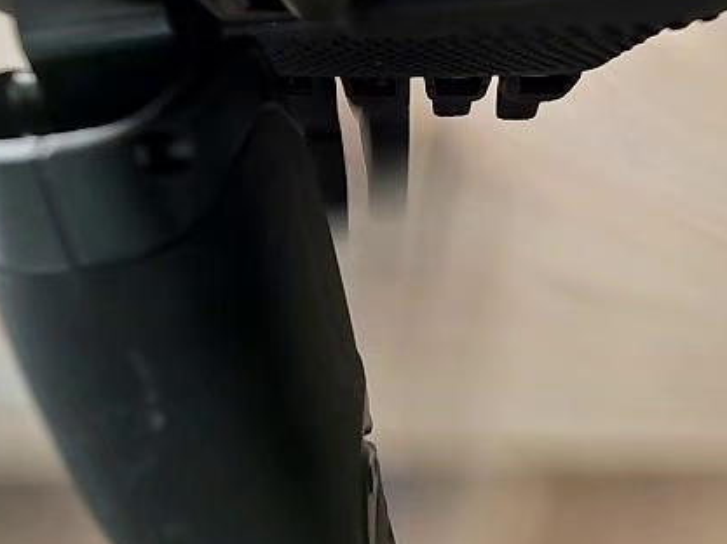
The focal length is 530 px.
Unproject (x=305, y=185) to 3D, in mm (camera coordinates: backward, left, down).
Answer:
(-71, 8, -12)

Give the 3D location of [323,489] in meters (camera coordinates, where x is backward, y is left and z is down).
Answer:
(-0.079, 0.005, 0.031)

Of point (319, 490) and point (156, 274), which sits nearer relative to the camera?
point (156, 274)

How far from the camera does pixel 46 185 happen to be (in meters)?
0.052

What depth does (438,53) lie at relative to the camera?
0.227 feet

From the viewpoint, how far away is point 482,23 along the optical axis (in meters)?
0.059

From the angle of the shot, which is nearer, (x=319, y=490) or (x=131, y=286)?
(x=131, y=286)

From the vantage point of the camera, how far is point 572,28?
6.0cm

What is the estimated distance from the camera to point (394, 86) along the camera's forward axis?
145mm

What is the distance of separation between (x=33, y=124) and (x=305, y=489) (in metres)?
0.055

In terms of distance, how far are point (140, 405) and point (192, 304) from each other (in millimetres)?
13

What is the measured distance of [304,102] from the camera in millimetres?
93

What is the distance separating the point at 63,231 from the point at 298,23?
0.108 feet

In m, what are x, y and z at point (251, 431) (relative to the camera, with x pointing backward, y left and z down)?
(-0.069, 0.013, 0.019)

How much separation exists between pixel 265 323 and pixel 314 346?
1.0 centimetres

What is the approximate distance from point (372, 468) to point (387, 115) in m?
0.100

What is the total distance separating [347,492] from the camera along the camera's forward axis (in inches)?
3.34

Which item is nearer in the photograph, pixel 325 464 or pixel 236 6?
pixel 236 6

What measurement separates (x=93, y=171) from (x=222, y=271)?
16 millimetres

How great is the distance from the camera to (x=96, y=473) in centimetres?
6.9

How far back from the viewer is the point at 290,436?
7.3 centimetres
